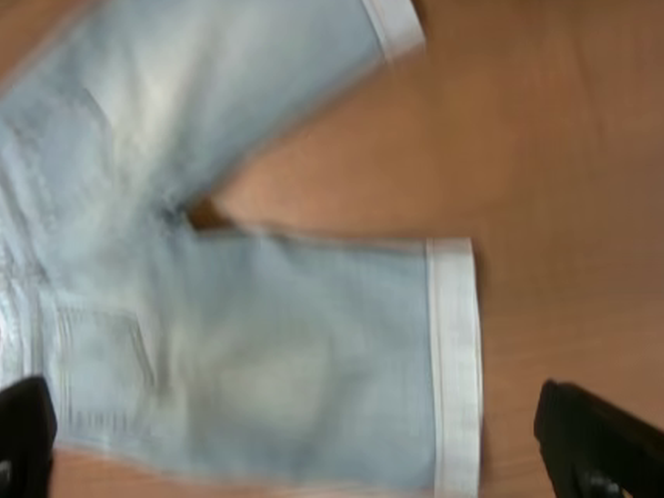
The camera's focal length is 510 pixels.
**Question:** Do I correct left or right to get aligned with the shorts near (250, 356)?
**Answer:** left

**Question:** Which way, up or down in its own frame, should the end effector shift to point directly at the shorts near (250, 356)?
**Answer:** down

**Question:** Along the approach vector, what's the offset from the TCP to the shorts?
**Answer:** around 11.8 inches

